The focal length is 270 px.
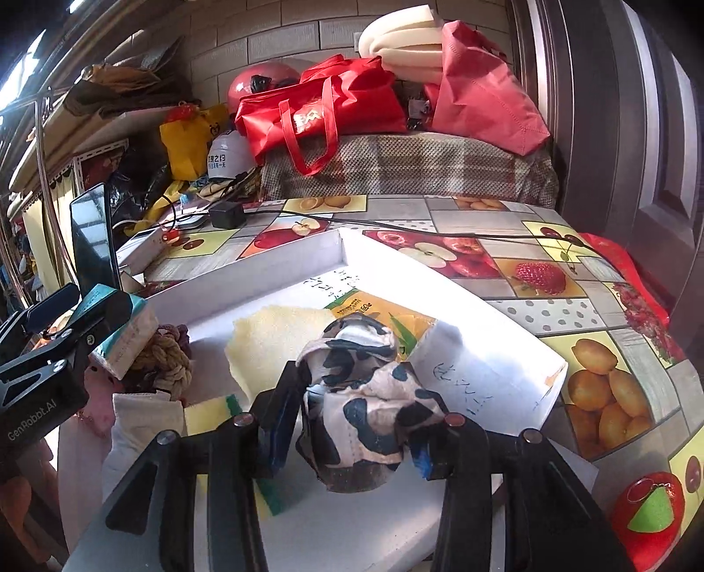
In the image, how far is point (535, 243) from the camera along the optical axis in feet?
1.044

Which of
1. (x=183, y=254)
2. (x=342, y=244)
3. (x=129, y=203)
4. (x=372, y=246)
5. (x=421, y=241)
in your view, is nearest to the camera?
(x=372, y=246)

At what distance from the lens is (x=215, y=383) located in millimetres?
172

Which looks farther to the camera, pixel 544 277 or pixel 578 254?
pixel 578 254

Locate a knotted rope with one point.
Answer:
(170, 357)

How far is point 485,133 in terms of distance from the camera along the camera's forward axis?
450mm

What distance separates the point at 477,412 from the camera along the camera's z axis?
14.6 centimetres

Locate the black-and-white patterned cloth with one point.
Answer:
[365, 396]

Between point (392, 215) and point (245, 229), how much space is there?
24.7 cm

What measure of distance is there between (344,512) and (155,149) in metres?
1.293

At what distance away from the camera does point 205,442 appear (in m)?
0.068

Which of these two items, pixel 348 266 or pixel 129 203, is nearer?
pixel 348 266

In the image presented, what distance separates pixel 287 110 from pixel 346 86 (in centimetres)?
14.6

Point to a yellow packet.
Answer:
(374, 308)

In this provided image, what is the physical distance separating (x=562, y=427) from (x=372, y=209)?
40.6 centimetres

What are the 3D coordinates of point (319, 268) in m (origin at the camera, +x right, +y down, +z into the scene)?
(-0.031, -0.031, 0.287)

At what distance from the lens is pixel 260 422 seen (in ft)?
0.250

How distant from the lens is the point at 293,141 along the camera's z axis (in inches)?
20.68

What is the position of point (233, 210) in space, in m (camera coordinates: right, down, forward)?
(-0.202, -0.153, 0.428)

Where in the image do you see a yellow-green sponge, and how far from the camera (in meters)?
(207,414), 0.106 meters

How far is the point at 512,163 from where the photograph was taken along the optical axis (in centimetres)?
45.9
